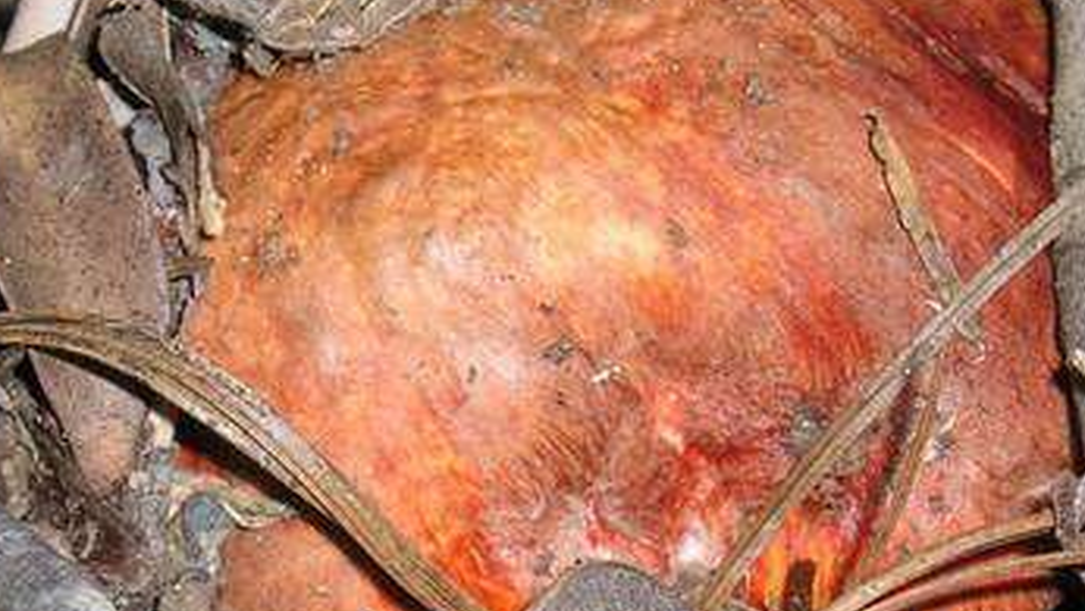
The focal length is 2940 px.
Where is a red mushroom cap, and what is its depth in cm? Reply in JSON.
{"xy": [638, 261], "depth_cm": 29.3}
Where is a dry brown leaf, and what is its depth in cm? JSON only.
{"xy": [58, 217], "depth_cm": 30.2}
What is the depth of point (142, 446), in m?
0.302
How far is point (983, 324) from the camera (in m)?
0.300
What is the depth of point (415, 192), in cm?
29.2
